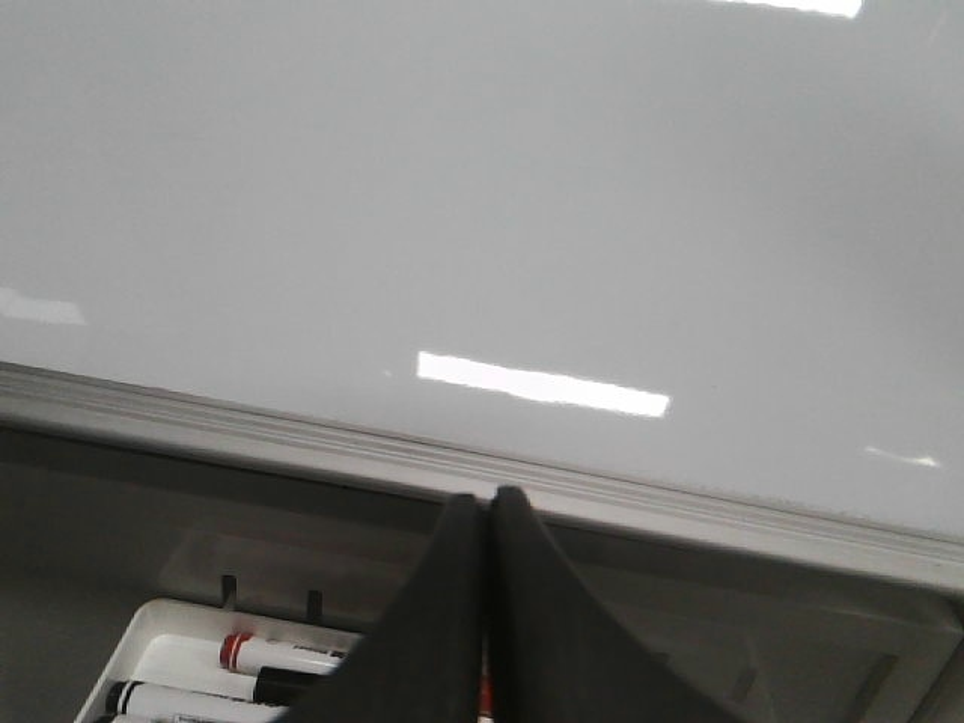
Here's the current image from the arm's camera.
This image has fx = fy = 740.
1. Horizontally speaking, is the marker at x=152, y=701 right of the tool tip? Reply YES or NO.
NO
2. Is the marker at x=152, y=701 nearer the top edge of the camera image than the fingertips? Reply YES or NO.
NO
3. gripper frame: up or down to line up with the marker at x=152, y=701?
Down
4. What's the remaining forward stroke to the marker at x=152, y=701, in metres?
Roughly 0.147 m
